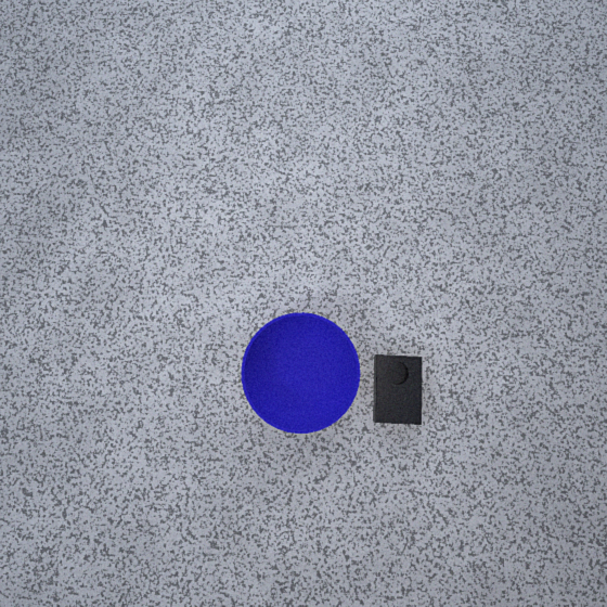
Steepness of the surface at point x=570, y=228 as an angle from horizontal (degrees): 0
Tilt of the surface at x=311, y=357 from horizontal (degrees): 0
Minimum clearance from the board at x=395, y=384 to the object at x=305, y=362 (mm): 22
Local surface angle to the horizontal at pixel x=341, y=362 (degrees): 43
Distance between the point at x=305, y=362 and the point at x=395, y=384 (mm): 89
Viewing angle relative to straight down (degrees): 8
